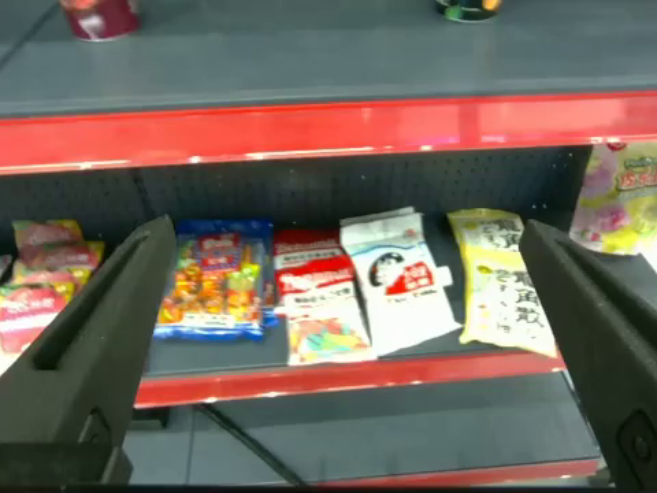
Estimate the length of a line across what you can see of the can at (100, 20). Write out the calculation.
Physical size ≈ 6.3 cm
Opposite edges: (67, 20), (138, 20)
Apparent size = 138 − 67 = 71 px
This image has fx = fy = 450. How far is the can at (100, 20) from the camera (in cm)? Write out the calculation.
Distance = focal length × physical size / apparent size = 450 × 6.3 / 71 = 39.9 cm
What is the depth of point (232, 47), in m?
0.412
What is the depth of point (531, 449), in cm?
93.8
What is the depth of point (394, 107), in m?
0.344
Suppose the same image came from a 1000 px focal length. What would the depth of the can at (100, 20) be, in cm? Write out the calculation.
Distance = focal length × physical size / apparent size = 1000 × 6.3 / 71 = 88.7 cm
